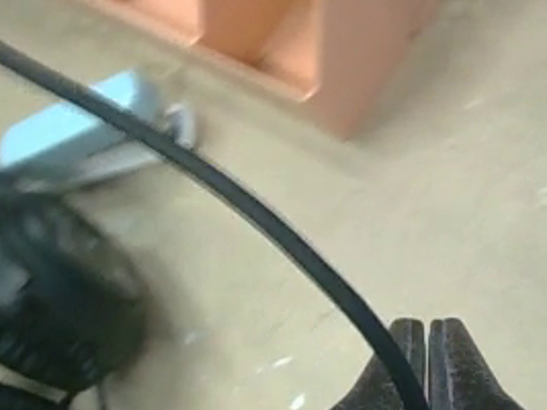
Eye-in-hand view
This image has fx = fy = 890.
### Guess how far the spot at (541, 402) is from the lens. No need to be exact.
In camera coordinates, the spot at (541, 402) has a depth of 35 cm.

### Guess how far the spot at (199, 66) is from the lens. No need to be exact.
In camera coordinates, the spot at (199, 66) has a depth of 51 cm.

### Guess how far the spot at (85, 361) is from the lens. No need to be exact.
In camera coordinates, the spot at (85, 361) has a depth of 41 cm.

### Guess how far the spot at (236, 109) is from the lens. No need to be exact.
In camera coordinates, the spot at (236, 109) has a depth of 49 cm.

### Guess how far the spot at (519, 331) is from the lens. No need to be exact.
In camera coordinates, the spot at (519, 331) has a depth of 36 cm.

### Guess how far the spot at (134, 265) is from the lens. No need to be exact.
In camera coordinates, the spot at (134, 265) has a depth of 48 cm.

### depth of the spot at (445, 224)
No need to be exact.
The distance from the camera to the spot at (445, 224) is 40 cm.

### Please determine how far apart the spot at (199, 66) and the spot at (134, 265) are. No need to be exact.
Measured point to point, the spot at (199, 66) and the spot at (134, 265) are 11 cm apart.

